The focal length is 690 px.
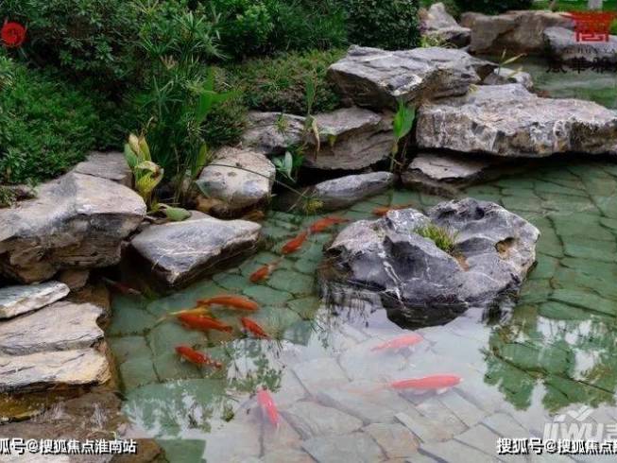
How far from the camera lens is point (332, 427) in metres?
3.65

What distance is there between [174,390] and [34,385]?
75cm

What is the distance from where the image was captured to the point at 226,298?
15.7 feet

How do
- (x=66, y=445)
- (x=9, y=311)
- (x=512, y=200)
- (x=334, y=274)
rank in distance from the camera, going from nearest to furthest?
(x=66, y=445)
(x=9, y=311)
(x=334, y=274)
(x=512, y=200)

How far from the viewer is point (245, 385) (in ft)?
13.3

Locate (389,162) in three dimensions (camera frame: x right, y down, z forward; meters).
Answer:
(0.91, -0.77, 7.69)

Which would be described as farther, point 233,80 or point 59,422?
point 233,80

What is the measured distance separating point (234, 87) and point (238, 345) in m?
3.44

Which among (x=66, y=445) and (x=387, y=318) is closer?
(x=66, y=445)

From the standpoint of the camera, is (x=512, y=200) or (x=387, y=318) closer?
(x=387, y=318)

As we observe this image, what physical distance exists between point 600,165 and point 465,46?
7016 millimetres

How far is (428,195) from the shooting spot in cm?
703

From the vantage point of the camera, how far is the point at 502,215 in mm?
5550

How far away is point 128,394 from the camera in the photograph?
3929 mm

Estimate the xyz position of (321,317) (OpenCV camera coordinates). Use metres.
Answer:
(0.09, 0.60, 4.80)

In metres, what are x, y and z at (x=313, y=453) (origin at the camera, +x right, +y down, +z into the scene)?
(0.02, 1.11, 3.45)

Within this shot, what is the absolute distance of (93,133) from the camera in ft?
19.6

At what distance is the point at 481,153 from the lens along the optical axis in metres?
7.43

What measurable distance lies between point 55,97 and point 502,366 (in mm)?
4298

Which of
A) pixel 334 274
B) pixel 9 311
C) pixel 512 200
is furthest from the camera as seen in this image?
pixel 512 200

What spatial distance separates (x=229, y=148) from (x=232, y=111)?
0.38 metres

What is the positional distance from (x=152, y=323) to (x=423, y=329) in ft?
5.98

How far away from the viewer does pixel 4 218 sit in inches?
180
